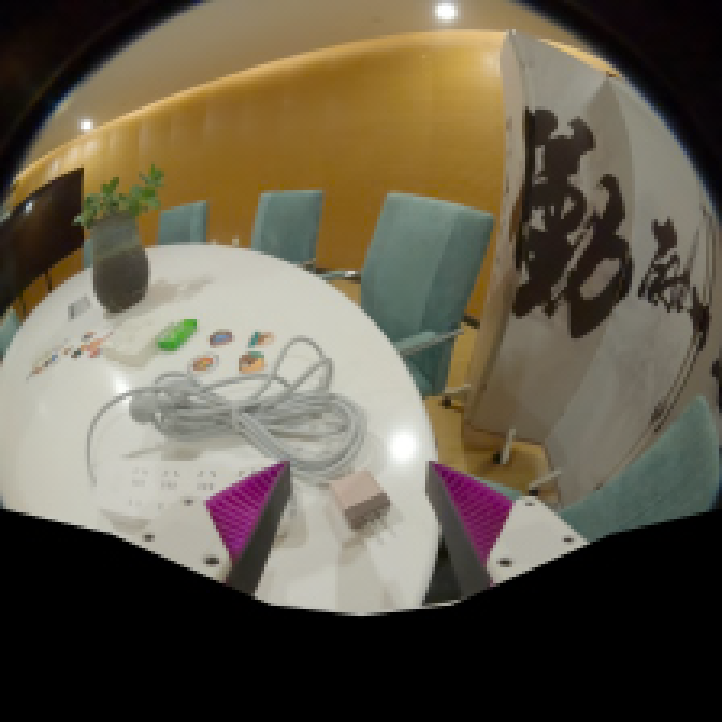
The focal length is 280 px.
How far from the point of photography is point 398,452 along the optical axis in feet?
0.981

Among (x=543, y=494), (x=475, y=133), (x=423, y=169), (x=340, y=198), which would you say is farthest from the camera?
(x=340, y=198)

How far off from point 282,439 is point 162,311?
1.708 ft

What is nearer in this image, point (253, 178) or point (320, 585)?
point (320, 585)

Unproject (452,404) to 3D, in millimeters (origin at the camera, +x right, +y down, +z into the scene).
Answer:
(487, 237, 1440)

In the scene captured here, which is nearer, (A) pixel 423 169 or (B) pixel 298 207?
(B) pixel 298 207

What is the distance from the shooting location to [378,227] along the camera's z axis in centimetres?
100.8

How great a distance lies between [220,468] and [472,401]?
1.138 meters

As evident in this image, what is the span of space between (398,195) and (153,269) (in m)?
1.032

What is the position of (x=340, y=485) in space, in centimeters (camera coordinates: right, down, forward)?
(-1.9, 11.1, 23.3)

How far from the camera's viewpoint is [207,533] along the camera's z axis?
0.073 metres

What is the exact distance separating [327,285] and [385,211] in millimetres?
514

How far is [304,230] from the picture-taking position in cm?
123.9

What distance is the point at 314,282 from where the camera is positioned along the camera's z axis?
704 mm

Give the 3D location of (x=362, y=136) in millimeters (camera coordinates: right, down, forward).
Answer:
(11, -1958, 1893)

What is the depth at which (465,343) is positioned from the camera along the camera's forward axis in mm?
2053

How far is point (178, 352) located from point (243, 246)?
3042 mm

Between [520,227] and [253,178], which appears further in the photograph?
[253,178]

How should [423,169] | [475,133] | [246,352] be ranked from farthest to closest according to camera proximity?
[423,169] > [475,133] > [246,352]

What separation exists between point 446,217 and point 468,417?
86.7 centimetres

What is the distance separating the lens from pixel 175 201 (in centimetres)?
240.3

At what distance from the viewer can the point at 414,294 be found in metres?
0.883

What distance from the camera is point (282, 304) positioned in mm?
584
